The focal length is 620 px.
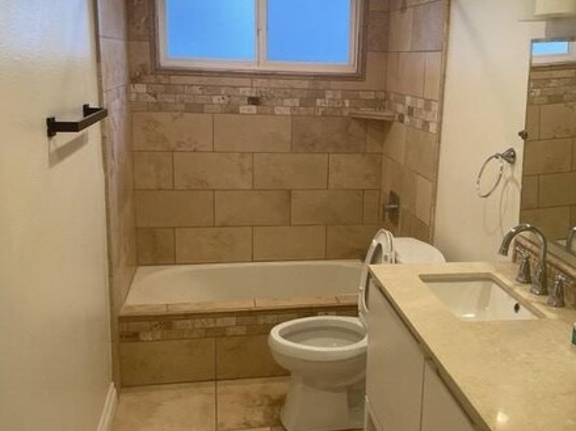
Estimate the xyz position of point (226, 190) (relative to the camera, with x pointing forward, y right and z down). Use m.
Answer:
(3.99, -0.39, -0.16)

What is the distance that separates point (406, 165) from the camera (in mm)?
3538

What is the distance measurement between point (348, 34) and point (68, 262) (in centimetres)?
244

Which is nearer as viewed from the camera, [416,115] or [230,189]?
[416,115]

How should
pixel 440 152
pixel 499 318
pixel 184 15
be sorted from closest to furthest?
pixel 499 318 < pixel 440 152 < pixel 184 15

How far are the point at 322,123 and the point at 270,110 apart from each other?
0.34 meters

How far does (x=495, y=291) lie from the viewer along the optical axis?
2.10 metres

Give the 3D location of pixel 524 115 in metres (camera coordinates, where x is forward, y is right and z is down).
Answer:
(2.18, 0.86, -0.36)

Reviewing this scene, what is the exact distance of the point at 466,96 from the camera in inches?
106

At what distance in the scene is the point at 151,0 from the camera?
12.1 feet

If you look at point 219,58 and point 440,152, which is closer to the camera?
point 440,152

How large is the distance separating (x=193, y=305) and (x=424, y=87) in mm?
1703

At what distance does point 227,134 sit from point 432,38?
1.43m

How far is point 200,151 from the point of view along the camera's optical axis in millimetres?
3910

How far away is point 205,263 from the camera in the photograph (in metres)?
4.07

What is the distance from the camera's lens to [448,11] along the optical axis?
288 cm

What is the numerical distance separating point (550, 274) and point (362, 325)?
1.23 m

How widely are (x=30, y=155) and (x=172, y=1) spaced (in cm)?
233

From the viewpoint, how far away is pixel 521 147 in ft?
7.28

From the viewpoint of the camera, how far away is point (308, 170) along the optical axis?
13.2 feet

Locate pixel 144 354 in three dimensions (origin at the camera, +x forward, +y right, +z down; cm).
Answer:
(333, -75, 73)

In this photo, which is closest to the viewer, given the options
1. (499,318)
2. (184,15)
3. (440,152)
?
(499,318)
